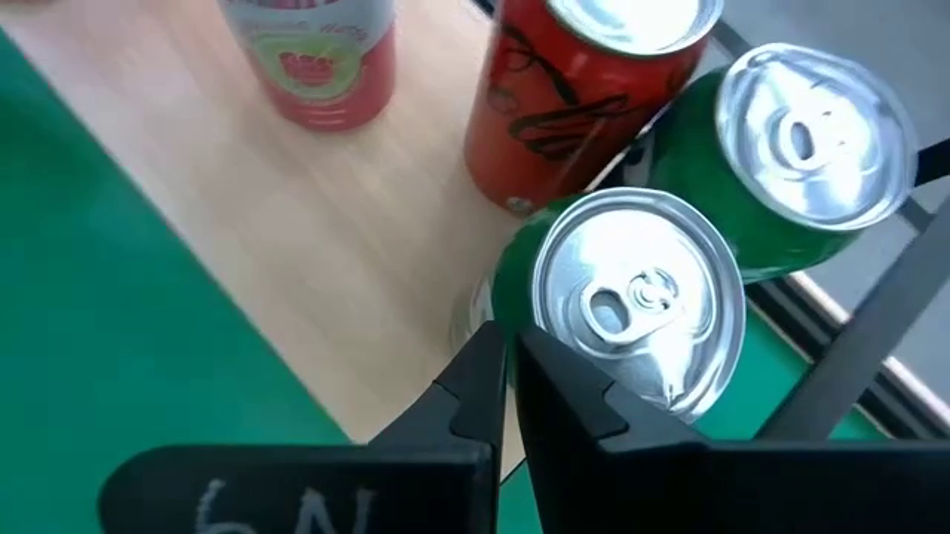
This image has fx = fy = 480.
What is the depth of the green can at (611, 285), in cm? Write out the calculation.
True span ≈ 6.2 cm
Opposite edges: (505, 249), (744, 330)
Span in the image = √((744 − 505)² + (330 − 249)²) = 252 px
Distance from the camera = focal length × true span ÷ span in the image = 480 × 6.2 ÷ 252 = 11.8 cm
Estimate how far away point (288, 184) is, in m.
0.23
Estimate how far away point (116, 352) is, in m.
0.24
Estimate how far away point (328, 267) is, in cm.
22.6
